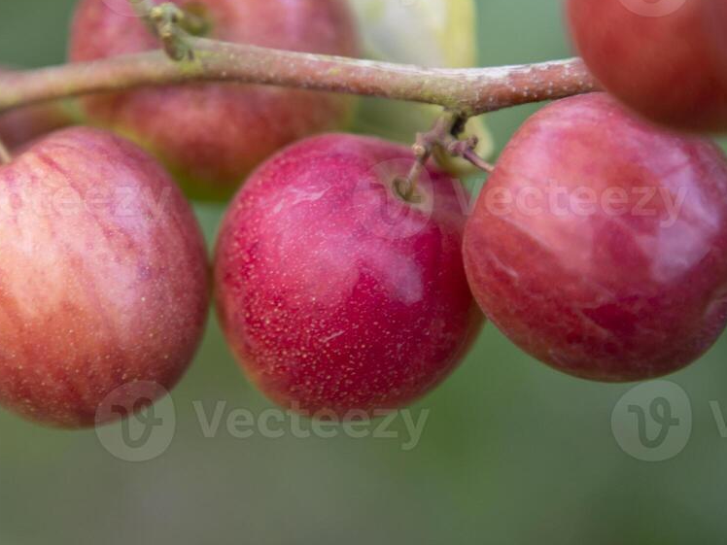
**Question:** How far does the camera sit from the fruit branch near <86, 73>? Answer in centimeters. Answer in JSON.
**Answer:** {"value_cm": 16.2}

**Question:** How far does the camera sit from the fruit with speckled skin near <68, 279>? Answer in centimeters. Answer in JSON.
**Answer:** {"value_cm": 15.1}

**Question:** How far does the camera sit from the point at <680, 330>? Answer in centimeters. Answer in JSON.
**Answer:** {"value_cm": 14.1}

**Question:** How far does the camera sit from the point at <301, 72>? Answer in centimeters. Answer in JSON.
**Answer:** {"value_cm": 15.4}

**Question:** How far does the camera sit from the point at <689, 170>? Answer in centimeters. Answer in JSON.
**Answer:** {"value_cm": 14.1}

